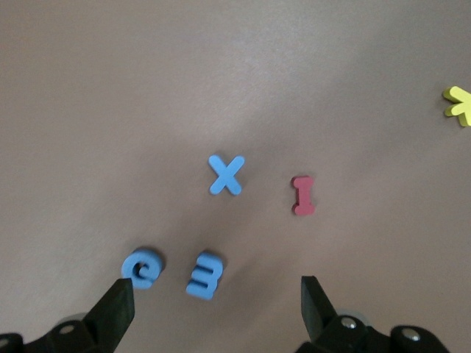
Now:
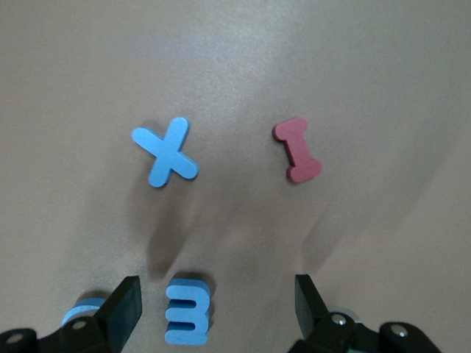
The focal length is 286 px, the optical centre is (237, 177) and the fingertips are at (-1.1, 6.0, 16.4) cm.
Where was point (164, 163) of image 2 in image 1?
[222, 181]
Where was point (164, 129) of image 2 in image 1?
[229, 160]
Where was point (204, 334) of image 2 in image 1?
[212, 293]
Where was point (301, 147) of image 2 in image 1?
[306, 194]
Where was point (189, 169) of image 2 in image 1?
[236, 189]
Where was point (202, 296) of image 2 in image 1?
[218, 268]
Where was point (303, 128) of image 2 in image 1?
[311, 183]
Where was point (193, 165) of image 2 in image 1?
[240, 187]
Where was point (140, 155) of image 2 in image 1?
[209, 172]
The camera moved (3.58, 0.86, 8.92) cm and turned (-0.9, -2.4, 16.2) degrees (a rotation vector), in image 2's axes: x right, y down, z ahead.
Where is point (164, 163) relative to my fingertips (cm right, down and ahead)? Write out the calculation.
In image 1: (222, 181)
Lens distortion: small
With the camera's turn undone = (222, 181) rotated by (0.9, 2.4, -16.2) degrees = (235, 179)
Disparity in x = 235 - 164 = 71 px
Pixels from centre = 235 - 237 = -2 px
Depth = (focal length * move right - pixels from centre * move ahead) / disparity = (286 * 3.58 - (-2) * 8.92) / 71 = (1023.88 - (-17.84)) / 71 = 1041.72 / 71 = 14.7 cm
Right of the camera = (x - centre x) * depth / focal length = (164 - 237) * 14.7 / 286 = -3.8 cm
Down from the camera = (y - centre y) * depth / focal length = (163 - 177) * 14.7 / 286 = -0.7 cm
Offset = (right, down, depth) - fingertips = (-3.8, -0.7, 14.7) - (-1.1, 6.0, 16.4) = (-2.7, -6.7, -1.7) cm
Would closing now pinch that exact spot? no
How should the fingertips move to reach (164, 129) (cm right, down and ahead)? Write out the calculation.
In image 1: (229, 160)
Lens distortion: small
With the camera's turn undone = (229, 160) rotated by (0.9, 2.4, -16.2) degrees = (236, 157)
Disparity in x = 236 - 164 = 72 px
Pixels from centre = 236 - 237 = -1 px
Depth = (focal length * move right - pixels from centre * move ahead) / disparity = (286 * 3.58 - (-1) * 8.92) / 72 = (1023.88 - (-8.92)) / 72 = 1032.8 / 72 = 14.3 cm
Right of the camera = (x - centre x) * depth / focal length = (164 - 237) * 14.3 / 286 = -3.7 cm
Down from the camera = (y - centre y) * depth / focal length = (129 - 177) * 14.3 / 286 = -2.4 cm
Offset = (right, down, depth) - fingertips = (-3.7, -2.4, 14.3) - (-1.1, 6.0, 16.4) = (-2.6, -8.4, -2.1) cm
Would closing now pinch that exact spot? no
